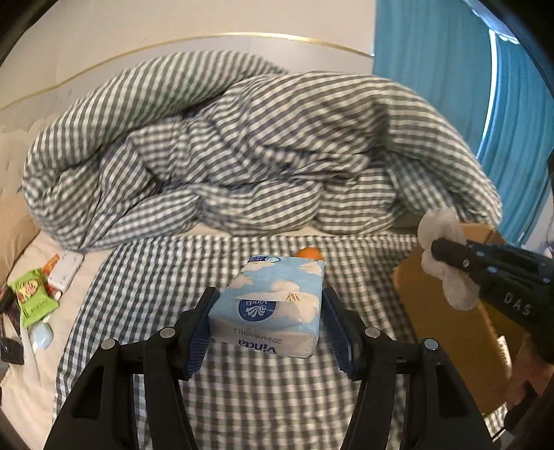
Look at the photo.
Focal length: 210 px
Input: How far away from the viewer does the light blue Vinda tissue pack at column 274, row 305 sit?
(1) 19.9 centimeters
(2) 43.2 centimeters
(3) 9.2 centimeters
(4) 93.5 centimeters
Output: (3)
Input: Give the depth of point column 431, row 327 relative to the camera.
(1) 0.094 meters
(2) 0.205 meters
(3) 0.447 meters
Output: (2)
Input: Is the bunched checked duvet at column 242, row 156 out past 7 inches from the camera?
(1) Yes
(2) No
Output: (1)
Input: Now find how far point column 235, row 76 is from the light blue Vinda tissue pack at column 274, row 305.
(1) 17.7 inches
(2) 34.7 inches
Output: (1)
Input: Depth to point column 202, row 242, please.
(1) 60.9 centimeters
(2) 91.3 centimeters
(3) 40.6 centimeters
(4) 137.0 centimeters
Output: (3)
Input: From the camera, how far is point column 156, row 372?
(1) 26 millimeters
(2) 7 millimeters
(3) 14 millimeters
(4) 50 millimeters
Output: (4)
